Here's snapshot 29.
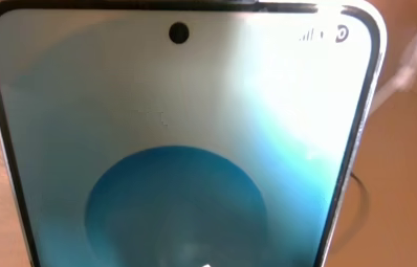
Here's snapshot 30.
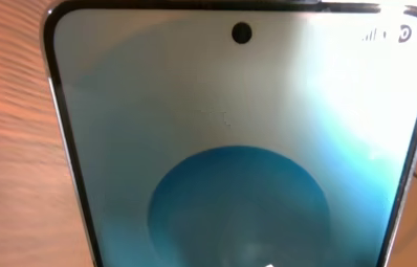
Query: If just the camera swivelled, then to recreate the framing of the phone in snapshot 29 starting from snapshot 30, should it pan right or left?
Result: right
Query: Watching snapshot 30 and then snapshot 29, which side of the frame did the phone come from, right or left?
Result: right
